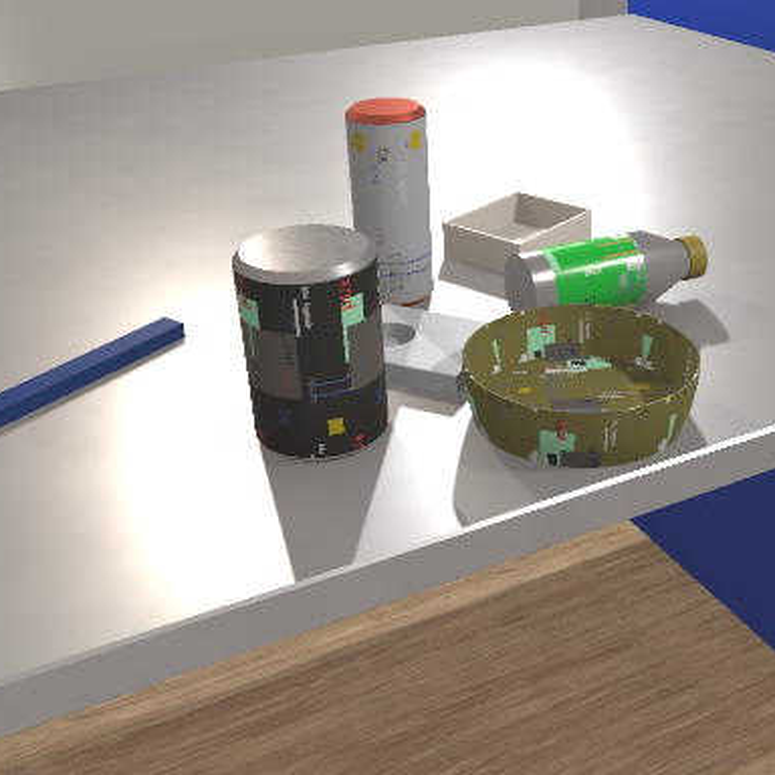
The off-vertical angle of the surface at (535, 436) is 9°.
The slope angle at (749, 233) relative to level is 0°.
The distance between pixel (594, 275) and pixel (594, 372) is 8 cm.
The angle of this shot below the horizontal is 29°.
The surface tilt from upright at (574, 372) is 90°.
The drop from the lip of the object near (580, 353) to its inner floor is 3 cm.
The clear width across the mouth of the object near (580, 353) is 13 cm.
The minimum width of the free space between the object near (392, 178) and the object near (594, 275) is 6 cm.
